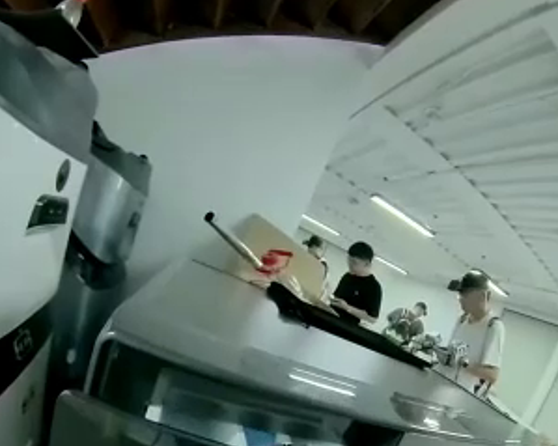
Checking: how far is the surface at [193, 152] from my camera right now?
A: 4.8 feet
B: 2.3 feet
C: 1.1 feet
A

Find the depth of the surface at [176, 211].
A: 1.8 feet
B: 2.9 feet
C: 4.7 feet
C

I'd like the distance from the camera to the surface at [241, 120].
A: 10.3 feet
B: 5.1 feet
B

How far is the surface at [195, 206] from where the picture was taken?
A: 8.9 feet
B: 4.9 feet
B

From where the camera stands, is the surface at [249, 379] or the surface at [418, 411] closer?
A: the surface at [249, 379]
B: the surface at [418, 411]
A

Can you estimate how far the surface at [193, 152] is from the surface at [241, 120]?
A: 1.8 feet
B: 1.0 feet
B

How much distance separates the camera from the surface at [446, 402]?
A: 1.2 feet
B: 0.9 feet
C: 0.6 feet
B

